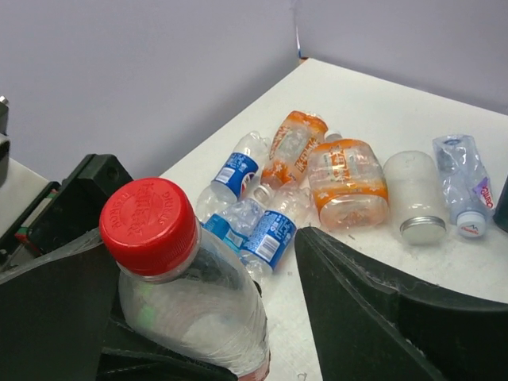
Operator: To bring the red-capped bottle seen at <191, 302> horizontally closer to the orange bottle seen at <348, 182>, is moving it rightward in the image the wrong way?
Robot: no
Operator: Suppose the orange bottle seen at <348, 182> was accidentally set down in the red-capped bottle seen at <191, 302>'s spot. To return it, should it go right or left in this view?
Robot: right
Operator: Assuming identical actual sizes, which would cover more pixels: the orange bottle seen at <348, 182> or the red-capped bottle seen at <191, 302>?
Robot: the red-capped bottle
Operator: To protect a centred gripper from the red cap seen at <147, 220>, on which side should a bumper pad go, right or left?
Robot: left
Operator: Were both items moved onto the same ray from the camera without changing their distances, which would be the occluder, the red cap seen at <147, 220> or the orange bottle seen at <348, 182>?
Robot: the red cap
